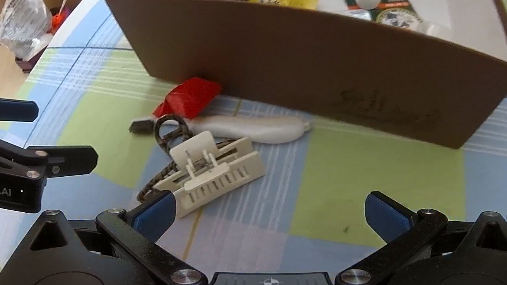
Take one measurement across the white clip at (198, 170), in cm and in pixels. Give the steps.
True size ≈ 8.1 cm
Opposite edges: (162, 190), (251, 143)
Size in pixels = √((251 − 162)² + (190 − 143)²) = 101 px
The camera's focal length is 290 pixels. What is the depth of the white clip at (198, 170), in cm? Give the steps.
Distance = focal length × true size / size in pixels = 290 × 8.1 / 101 = 23.3 cm
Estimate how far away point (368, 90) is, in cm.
20.9
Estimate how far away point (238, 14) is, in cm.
18.8
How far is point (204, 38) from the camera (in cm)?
22.1
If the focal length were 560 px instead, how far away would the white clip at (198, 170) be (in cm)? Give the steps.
Distance = focal length × true size / size in pixels = 560 × 8.1 / 101 = 44.9 cm
